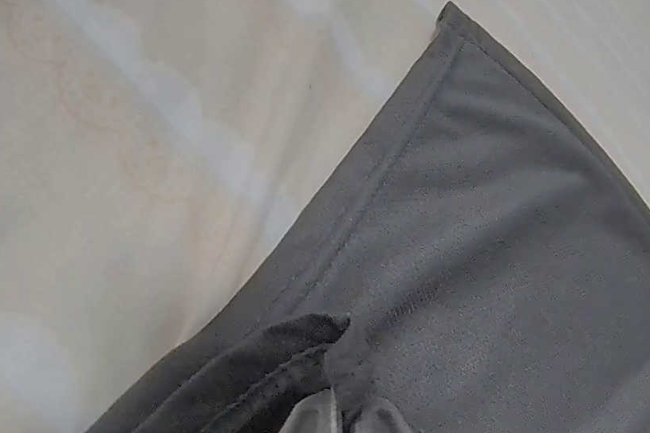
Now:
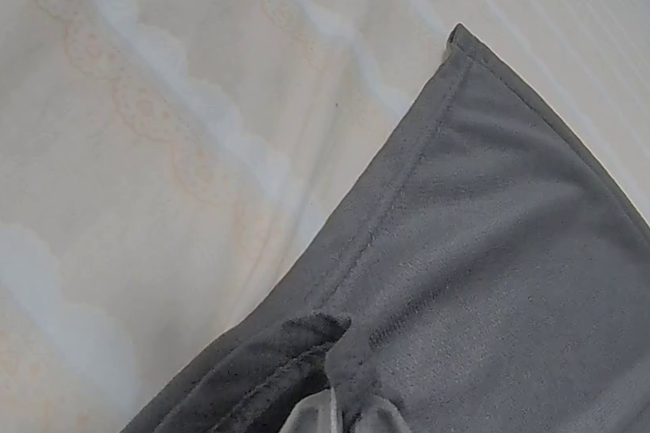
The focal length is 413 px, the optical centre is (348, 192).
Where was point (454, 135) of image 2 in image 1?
[444, 120]
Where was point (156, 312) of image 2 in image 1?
[99, 324]
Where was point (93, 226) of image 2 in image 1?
[30, 227]
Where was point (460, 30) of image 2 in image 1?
[451, 8]
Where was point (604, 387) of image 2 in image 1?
[612, 391]
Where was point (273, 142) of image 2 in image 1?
[237, 128]
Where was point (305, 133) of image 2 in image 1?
[273, 118]
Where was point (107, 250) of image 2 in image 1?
[44, 254]
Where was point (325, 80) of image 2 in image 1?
[298, 60]
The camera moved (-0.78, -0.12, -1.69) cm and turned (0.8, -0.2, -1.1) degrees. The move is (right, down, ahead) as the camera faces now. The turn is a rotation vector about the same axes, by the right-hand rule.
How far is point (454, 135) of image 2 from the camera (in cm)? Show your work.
Match in image 1: (444, 120)
Lens distortion: small
Corrected for the turn = (444, 120) rotated by (-0.8, 0.2, 1.1) degrees = (447, 128)
Disparity in x = 447 - 454 = -7 px, too small to triangulate
Depth by eye ≈ 19.3 cm
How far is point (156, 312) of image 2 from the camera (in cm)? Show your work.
Match in image 1: (99, 324)
Lens distortion: too large to triangulate
Depth by eye ≈ 10.4 cm
